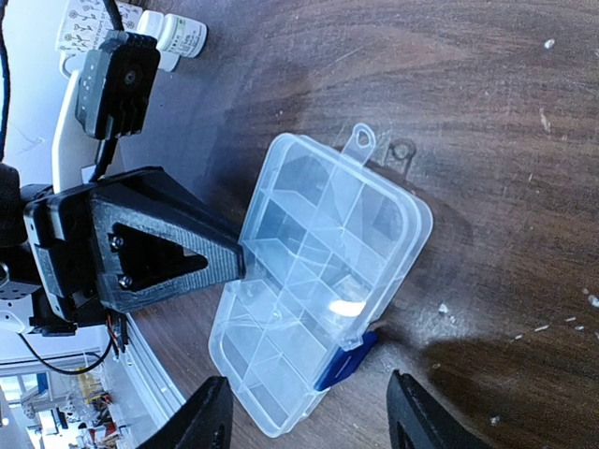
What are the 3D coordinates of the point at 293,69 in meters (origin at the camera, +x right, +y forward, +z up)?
(-0.005, 0.140, 0.073)

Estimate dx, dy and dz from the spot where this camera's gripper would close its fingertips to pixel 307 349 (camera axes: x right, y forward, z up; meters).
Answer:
(0.000, 0.031, 0.003)

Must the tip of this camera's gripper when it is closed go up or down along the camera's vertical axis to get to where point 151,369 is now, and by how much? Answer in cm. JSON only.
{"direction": "down", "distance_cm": 11.8}

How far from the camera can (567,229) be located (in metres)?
0.066

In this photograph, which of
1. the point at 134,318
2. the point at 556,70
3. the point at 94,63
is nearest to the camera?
the point at 556,70

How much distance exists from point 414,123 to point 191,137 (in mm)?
170

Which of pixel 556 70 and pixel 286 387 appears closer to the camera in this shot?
pixel 556 70

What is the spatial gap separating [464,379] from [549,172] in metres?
0.070

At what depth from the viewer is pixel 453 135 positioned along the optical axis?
90mm

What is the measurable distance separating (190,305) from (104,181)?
0.379ft

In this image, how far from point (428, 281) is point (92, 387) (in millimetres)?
1016

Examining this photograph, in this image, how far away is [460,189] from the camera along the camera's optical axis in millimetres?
90

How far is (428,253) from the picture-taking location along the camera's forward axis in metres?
0.098

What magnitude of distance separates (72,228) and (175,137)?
5.46 inches

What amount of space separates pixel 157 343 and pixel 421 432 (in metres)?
0.300

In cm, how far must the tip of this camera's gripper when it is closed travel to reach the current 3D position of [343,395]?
4.0

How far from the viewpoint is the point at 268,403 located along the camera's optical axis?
0.136 meters

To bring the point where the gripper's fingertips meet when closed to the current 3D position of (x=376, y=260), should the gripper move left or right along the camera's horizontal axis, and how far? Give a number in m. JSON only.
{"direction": "right", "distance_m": 0.023}

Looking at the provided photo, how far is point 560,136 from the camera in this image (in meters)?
0.066

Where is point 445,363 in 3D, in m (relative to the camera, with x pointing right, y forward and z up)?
(0.047, 0.092, -0.047)

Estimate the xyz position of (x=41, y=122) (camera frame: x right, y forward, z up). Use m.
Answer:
(-0.515, 0.453, 0.197)

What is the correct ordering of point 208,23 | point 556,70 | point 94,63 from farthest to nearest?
point 208,23, point 94,63, point 556,70

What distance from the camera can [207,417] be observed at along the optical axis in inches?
2.91

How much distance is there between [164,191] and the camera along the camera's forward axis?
152 mm

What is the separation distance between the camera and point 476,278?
0.283 feet

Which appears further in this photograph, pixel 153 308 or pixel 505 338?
pixel 153 308

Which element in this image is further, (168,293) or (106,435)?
(106,435)
